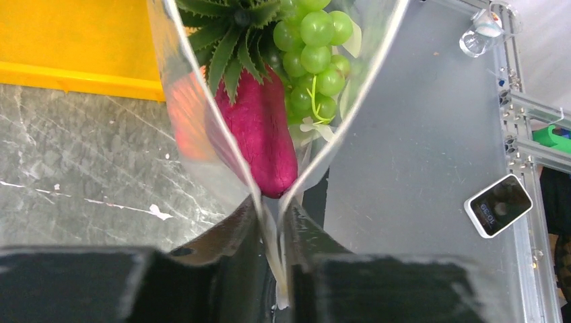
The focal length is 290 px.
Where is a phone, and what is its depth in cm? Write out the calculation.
Pixel: (502, 202)
Endpoints: (486, 187), (510, 224)
Apparent size = √((510 − 486)² + (224 − 187)²) = 44 px
True size ≈ 7.9 cm
Depth = focal length × true size ÷ apparent size = 290 × 7.9 ÷ 44 = 52.1 cm
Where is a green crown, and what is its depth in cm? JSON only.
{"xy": [231, 40], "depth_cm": 14.6}
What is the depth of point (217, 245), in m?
0.08
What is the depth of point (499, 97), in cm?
66.1
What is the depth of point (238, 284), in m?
0.07
